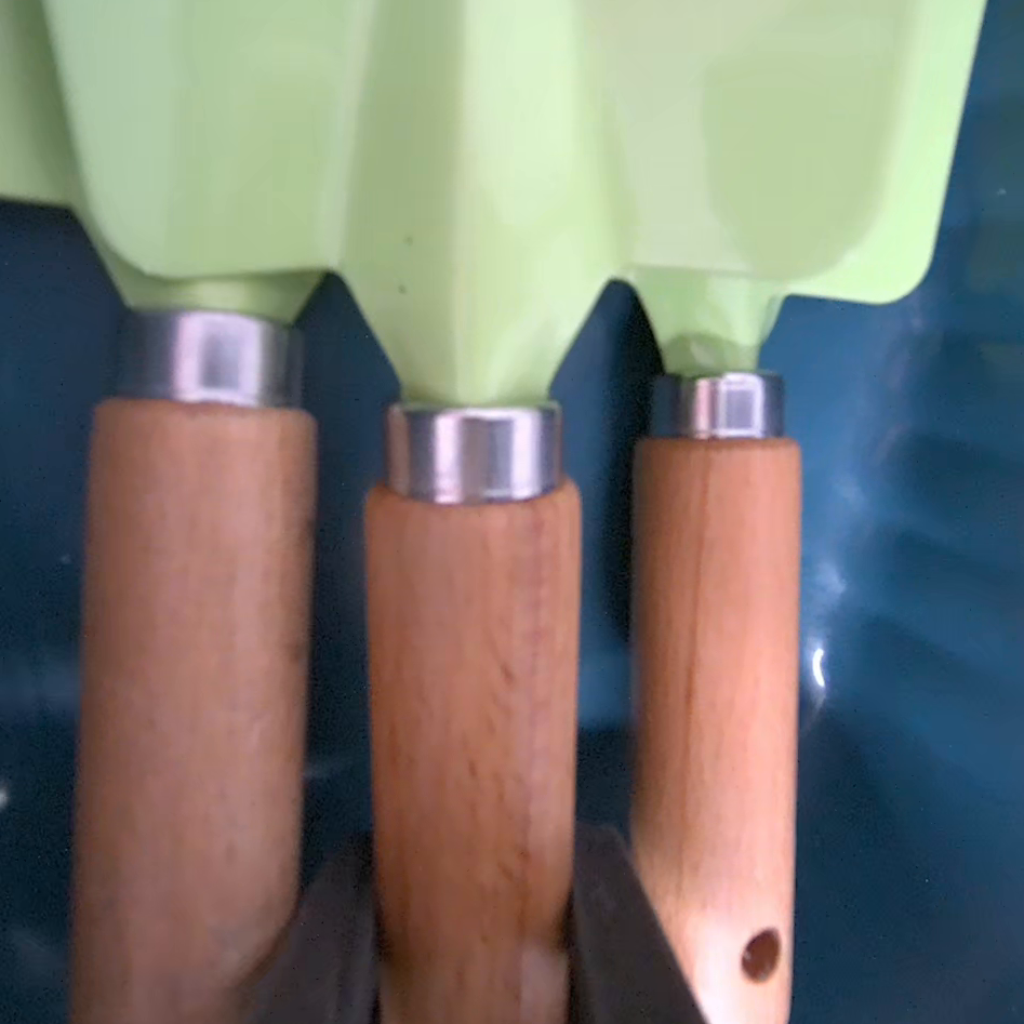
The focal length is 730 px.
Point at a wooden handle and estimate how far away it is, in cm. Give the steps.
Pixel: (202, 475)
Opposite edges: (78, 753), (301, 761)
Span in pixels = √((301 − 78)² + (761 − 753)²) = 223 px
Physical span ≈ 2.0 cm
Depth = focal length × physical span / span in pixels = 730 × 2.0 / 223 = 6.5 cm
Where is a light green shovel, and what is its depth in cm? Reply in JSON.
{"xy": [469, 61], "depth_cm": 6.0}
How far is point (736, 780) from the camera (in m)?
0.093
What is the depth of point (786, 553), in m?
0.094
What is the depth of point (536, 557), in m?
0.065
